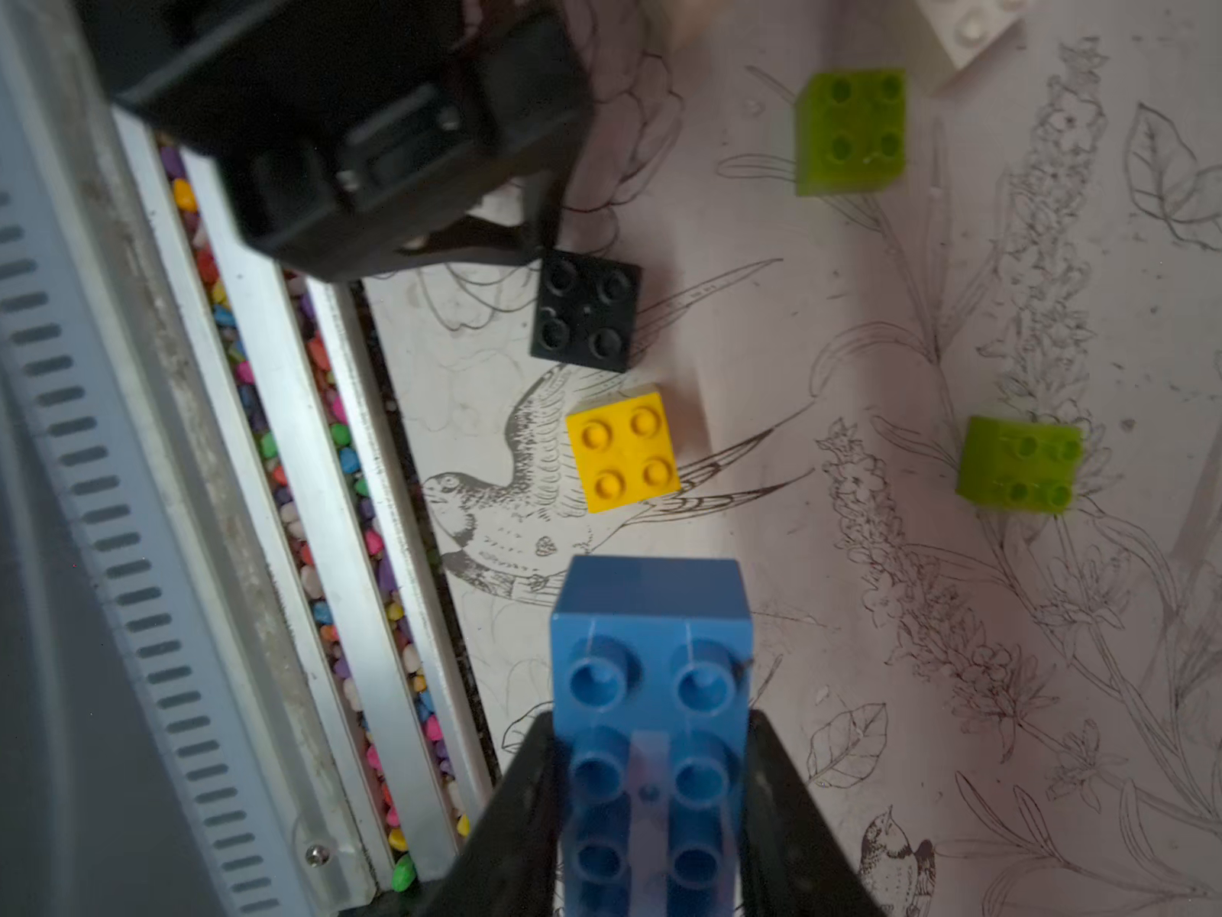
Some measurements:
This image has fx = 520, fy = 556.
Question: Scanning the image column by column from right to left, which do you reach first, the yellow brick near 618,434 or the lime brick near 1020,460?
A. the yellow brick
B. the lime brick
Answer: B

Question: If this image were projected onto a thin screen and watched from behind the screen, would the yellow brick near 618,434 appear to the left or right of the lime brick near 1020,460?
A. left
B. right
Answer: B

